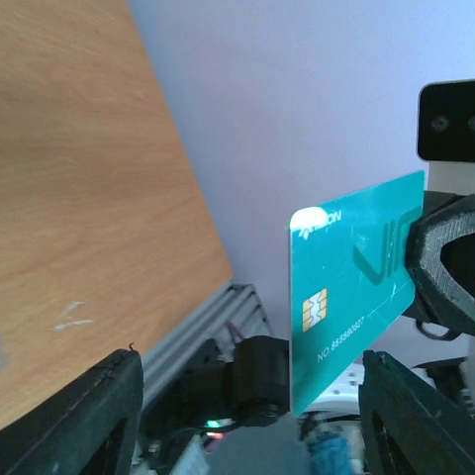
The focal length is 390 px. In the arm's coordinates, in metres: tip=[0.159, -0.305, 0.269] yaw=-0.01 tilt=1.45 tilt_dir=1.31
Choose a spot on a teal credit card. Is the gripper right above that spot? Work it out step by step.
Teal credit card: pixel (351, 282)
Spot straight below the gripper: (250, 371)
Offset right in the picture ~ 0.008 m
Offset up in the picture ~ 0.024 m
Picture right, in the arm's axes = (cos(yaw), sin(yaw)) = (cos(-0.01), sin(-0.01)) = (1.000, -0.010)
Picture up, in the arm's axes = (-sin(yaw), cos(yaw)) = (0.010, 1.000)
Move = offset right * picture right + offset up * picture up = 0.008 * (1.000, -0.010) + 0.024 * (0.010, 1.000) = (0.008, 0.024) m
Goal = tip + move = (0.159, -0.305) + (0.008, 0.024) = (0.167, -0.281) m
Distance to move = sqrt(0.008**2 + 0.024**2) = 0.025 m
Lined up (within 0.02 m)? 0.025 >= 0.02, so no
